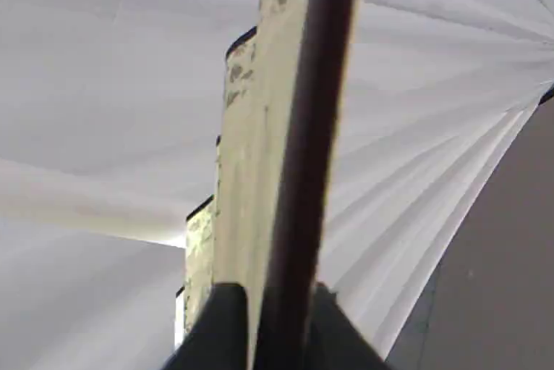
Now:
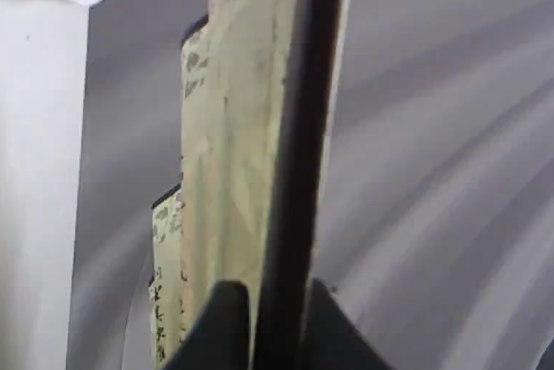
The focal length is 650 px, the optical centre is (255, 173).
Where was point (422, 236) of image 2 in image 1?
out of view
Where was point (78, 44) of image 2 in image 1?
out of view
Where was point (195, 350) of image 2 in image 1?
on the gripper
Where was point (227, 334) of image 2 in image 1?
on the gripper
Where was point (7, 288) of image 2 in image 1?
out of view
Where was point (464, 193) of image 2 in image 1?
out of view
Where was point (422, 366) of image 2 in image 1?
out of view
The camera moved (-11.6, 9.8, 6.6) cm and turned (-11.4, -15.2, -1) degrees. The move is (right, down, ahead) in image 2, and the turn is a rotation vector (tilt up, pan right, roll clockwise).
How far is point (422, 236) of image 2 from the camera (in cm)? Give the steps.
Same point in image 1: out of view, so can't triangulate
Estimated depth ≈ 127.9 cm
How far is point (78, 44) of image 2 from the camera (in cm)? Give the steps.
Same point in image 1: out of view, so can't triangulate
Estimated depth ≈ 39.2 cm
